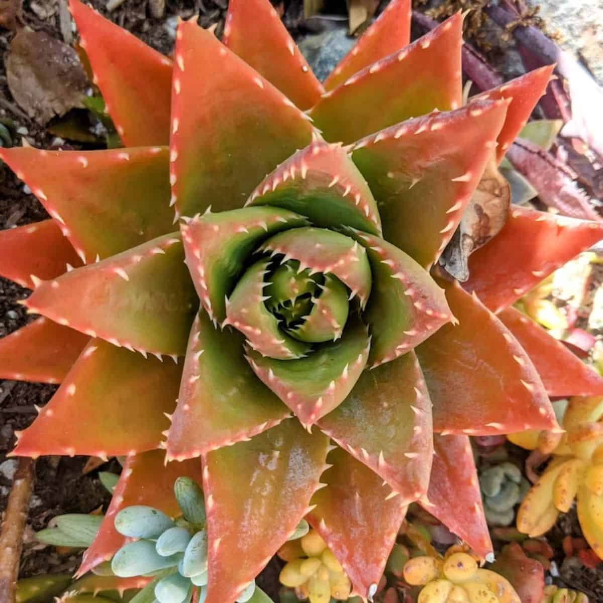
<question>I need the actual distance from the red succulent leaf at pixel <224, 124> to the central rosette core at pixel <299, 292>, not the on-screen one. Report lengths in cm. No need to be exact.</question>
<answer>7cm</answer>
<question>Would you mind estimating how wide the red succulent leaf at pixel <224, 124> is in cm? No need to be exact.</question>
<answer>6cm</answer>
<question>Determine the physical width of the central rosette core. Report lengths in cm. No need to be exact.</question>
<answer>5cm</answer>
